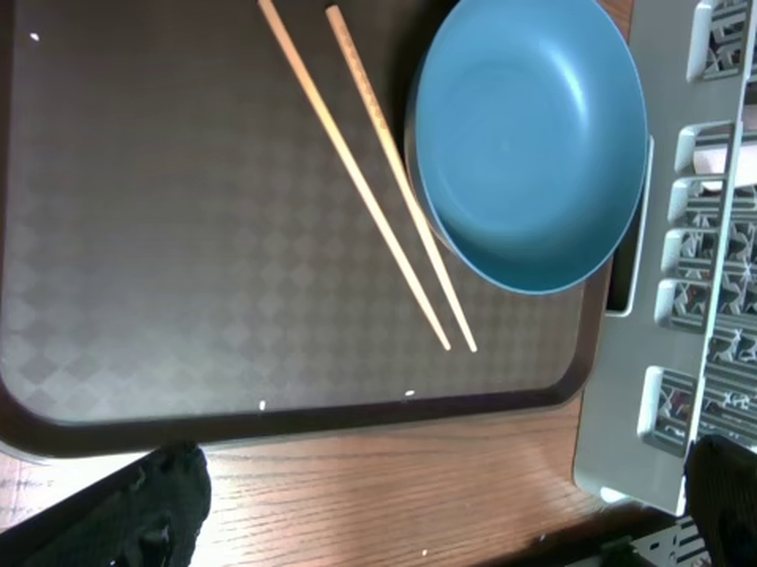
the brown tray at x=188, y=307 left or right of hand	left
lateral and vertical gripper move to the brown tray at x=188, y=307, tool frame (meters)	left 0.135, down 0.059
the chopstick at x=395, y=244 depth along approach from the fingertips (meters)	0.242
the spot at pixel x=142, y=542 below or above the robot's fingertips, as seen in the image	below
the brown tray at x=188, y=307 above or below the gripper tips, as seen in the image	above
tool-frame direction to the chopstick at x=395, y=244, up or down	down
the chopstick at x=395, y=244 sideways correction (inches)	left 1.2
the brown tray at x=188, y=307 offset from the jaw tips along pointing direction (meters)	0.169
